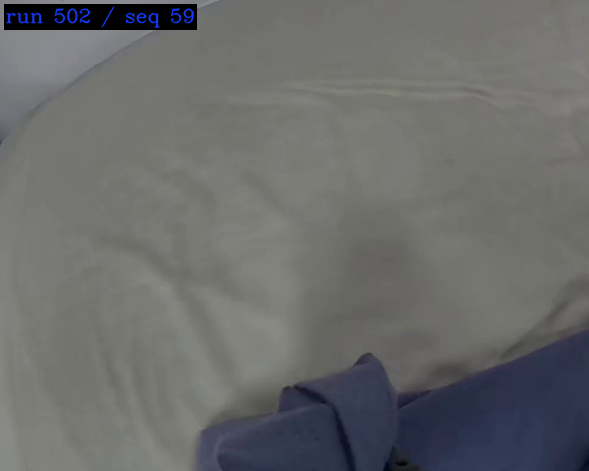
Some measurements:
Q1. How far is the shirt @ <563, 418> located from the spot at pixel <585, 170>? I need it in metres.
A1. 0.184 m

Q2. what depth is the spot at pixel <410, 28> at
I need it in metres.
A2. 0.341 m

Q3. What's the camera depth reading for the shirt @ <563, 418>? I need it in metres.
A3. 0.104 m

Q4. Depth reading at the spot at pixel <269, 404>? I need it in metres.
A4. 0.182 m

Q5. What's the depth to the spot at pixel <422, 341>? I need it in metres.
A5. 0.171 m

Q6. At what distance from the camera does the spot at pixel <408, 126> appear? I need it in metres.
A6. 0.255 m

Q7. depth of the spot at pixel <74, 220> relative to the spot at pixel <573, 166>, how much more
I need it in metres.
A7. 0.174 m

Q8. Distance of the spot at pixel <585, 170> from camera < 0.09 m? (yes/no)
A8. No

